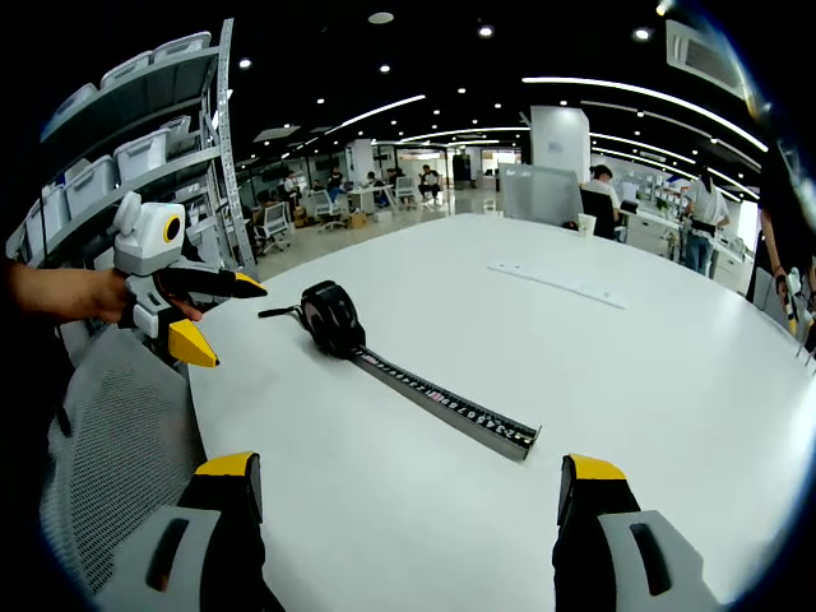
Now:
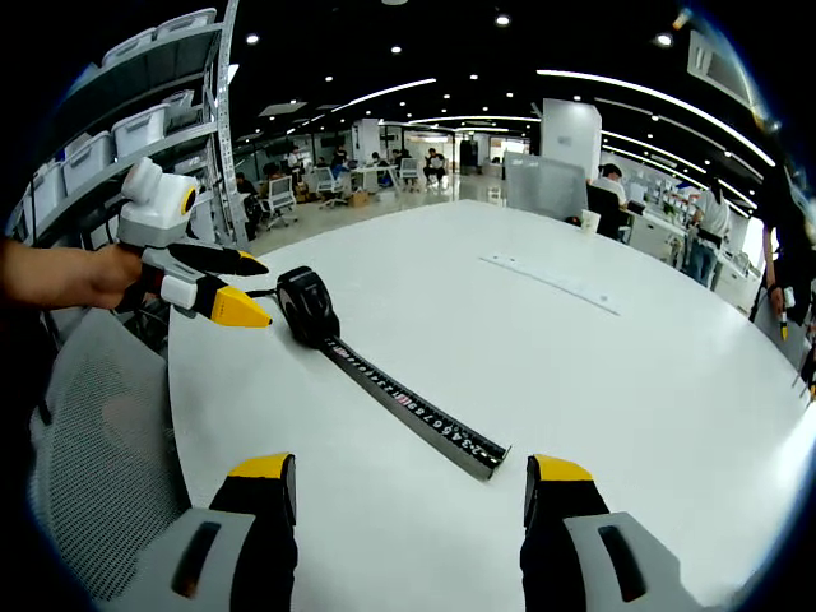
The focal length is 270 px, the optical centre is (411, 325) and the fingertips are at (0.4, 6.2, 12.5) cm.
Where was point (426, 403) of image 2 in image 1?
[458, 398]
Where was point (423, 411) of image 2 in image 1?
[457, 404]
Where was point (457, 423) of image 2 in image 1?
[489, 413]
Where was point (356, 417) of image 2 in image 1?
[390, 416]
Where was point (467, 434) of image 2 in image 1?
[500, 420]
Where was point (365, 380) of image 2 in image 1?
[395, 382]
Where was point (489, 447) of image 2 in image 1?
[521, 430]
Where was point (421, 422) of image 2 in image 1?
[455, 414]
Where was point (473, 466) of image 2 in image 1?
[507, 448]
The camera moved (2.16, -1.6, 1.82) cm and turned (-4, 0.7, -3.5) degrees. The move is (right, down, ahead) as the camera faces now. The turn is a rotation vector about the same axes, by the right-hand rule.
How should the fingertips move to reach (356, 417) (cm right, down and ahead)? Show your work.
In image 1: (390, 416)
Lens distortion: too large to triangulate
Estimated depth ~ 22.6 cm
Right of the camera ~ -4.9 cm
Down from the camera ~ 8.1 cm
From the fingertips = (right, down, depth) - fingertips = (-4.9, 8.1, 22.6) - (0.4, 6.2, 12.5) = (-5.3, 1.9, 10.1) cm
Would the fingertips close on that exact spot? no
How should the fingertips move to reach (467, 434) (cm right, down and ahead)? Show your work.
In image 1: (500, 420)
Lens distortion: small
Without the rotation = (500, 420) rotated by (4, -0.7, 3.5) degrees = (489, 404)
Parallax in y = 404 - 434 = -30 px
Pixels from centre = 404 - 325 = 79 px
Depth = (focal length * move down - pixels from centre * move ahead) / parallax = (270 * (-1.6) - 79 * 1.82) / (-30) = (-432 - 143.78) / (-30) = -575.78 / (-30) = 19.2 cm
Right of the camera ~ 4.3 cm
Down from the camera ~ 8.3 cm
From the fingertips = (right, down, depth) - fingertips = (4.3, 8.3, 19.2) - (0.4, 6.2, 12.5) = (3.9, 2.1, 6.7) cm
Would the fingertips close on that exact spot? no
